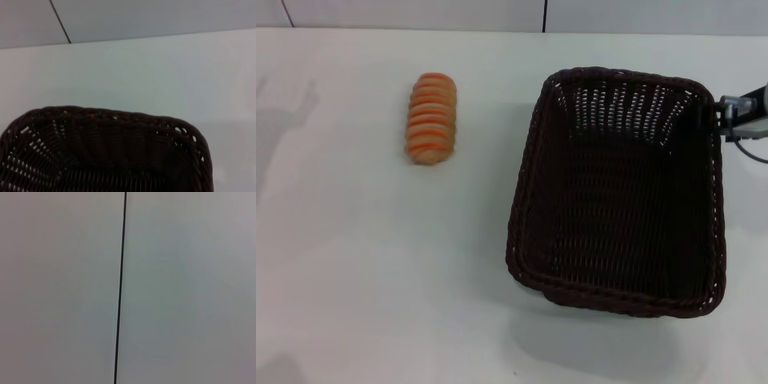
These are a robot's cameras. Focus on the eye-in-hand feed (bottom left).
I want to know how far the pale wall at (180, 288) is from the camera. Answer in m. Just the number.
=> 0.447
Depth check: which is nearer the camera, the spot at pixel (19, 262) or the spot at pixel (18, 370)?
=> spot at pixel (18, 370)
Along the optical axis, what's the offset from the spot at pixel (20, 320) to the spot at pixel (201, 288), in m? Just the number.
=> 0.067
